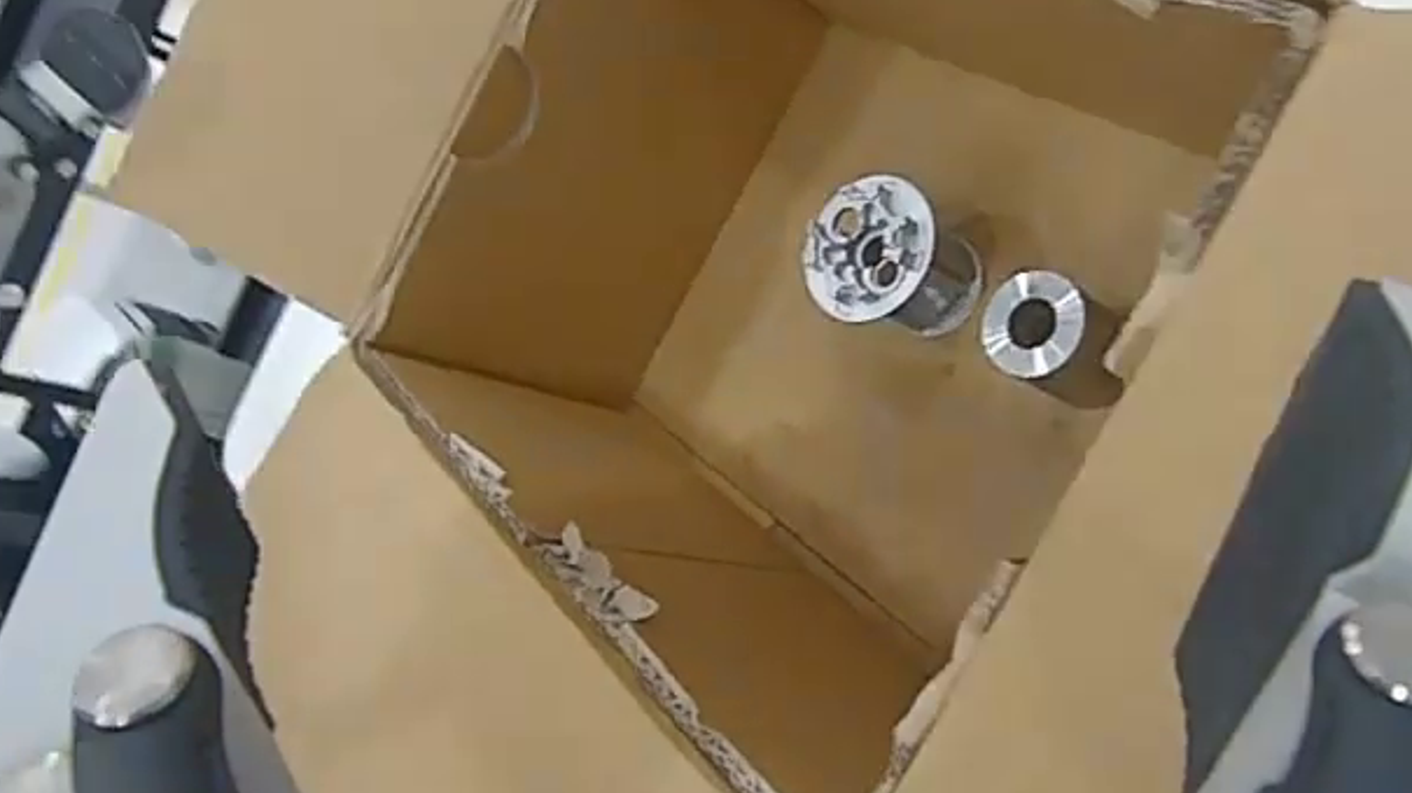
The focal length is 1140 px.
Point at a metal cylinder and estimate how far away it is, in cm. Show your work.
Position in the image: (881, 260)
Opposite edges: (825, 204), (954, 333)
Size in pixels = sqrt((954 - 825)^2 + (333 - 204)^2) = 182 px
Real size: about 7.3 cm
Distance = focal length * real size / size in pixels = 1140 * 7.3 / 182 = 45.7 cm
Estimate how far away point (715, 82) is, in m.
0.528
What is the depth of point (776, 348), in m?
0.527
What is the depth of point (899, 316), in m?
0.437
